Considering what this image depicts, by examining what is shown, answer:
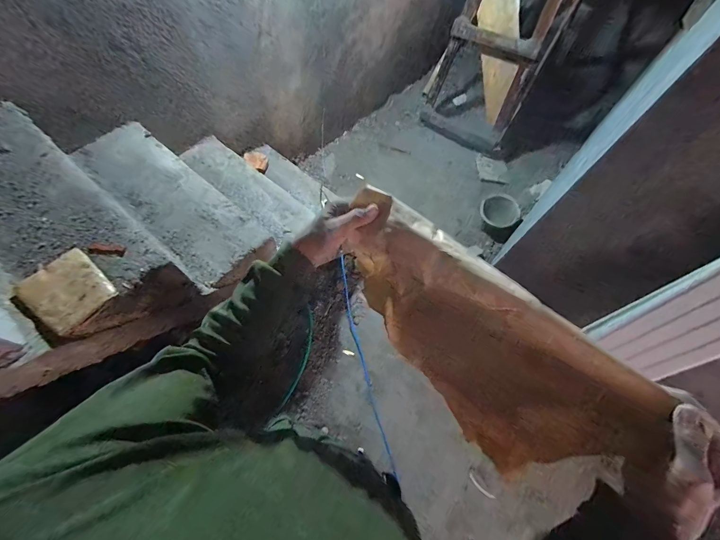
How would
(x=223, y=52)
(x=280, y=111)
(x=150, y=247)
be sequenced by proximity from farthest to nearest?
(x=280, y=111) → (x=223, y=52) → (x=150, y=247)

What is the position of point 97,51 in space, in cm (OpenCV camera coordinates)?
(-80.4, -67.1, 95.5)

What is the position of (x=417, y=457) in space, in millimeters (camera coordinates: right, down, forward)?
(271, 878, 1455)

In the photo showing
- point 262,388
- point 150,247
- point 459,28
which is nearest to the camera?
point 150,247

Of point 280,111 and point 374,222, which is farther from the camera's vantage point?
point 280,111

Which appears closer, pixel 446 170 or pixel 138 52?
pixel 138 52

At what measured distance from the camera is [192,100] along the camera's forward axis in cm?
128.9

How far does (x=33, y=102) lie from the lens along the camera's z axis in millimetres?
924

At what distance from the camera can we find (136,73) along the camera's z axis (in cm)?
107.8

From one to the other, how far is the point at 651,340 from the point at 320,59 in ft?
6.193

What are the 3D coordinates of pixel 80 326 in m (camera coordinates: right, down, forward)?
(-0.516, 0.105, 0.575)

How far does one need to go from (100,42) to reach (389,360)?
5.265 ft

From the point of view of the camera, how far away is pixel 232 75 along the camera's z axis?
1.346m

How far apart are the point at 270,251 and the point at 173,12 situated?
0.892 metres

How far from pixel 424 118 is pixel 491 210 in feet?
3.060

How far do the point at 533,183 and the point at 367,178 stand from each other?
1.136 metres

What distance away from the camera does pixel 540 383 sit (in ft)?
1.419

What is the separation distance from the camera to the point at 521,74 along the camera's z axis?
1.928 metres

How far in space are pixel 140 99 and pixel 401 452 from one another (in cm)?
183.5

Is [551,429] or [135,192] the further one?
[135,192]

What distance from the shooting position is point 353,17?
67.37 inches

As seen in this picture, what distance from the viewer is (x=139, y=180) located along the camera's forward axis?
1016mm

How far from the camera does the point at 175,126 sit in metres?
1.289
